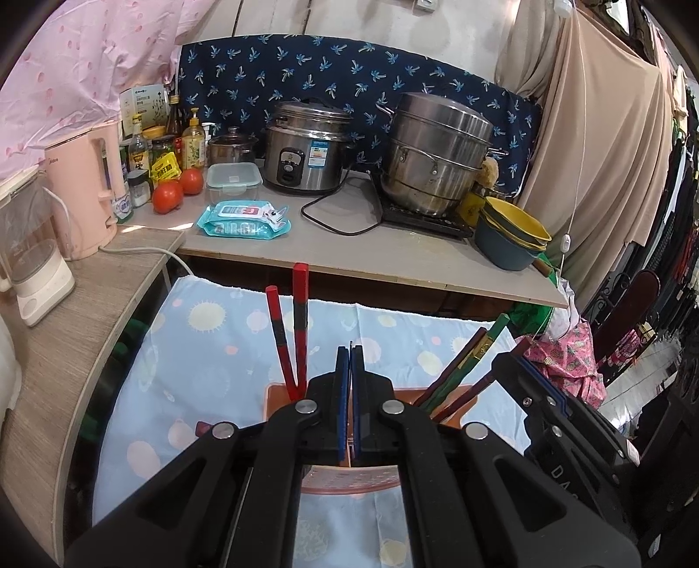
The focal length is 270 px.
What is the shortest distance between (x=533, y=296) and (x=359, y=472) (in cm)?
69.1

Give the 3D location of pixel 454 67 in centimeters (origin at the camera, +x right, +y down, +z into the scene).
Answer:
(37.7, -78.2, 68.2)

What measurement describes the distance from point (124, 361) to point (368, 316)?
1.404 ft

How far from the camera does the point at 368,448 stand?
2.57 inches

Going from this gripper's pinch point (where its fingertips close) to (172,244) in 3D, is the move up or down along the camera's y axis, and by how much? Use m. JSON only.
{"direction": "up", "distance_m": 0.109}

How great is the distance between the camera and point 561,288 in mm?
819

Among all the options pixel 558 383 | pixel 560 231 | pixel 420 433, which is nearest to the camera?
pixel 420 433

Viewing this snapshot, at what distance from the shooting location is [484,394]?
380 millimetres

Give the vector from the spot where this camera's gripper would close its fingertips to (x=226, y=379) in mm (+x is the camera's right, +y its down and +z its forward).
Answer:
(-161, 90, 176)

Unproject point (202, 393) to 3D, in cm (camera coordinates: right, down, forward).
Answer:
(-18.5, 13.8, 28.1)

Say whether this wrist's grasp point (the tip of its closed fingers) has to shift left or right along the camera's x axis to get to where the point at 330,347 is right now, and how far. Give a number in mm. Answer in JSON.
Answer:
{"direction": "left", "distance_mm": 30}

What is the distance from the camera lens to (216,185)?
0.558m

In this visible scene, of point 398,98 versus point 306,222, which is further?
point 398,98

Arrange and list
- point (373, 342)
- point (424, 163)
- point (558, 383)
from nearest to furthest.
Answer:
point (373, 342) → point (424, 163) → point (558, 383)

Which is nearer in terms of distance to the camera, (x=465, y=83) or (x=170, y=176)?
(x=170, y=176)

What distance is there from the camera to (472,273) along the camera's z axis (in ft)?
2.047

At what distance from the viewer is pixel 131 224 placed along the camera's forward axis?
1.572ft

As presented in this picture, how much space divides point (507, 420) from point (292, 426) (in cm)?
43.1

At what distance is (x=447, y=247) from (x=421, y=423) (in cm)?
68.8

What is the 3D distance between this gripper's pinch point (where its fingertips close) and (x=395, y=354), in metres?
0.298

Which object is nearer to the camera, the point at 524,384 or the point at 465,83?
the point at 524,384

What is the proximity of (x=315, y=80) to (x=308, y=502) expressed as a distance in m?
1.074

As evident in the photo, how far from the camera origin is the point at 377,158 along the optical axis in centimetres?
97.5

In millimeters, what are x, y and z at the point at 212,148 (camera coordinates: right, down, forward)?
(-469, -457, 742)

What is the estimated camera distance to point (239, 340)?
359 mm

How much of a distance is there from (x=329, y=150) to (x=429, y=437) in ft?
2.400

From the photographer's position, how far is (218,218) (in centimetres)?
49.5
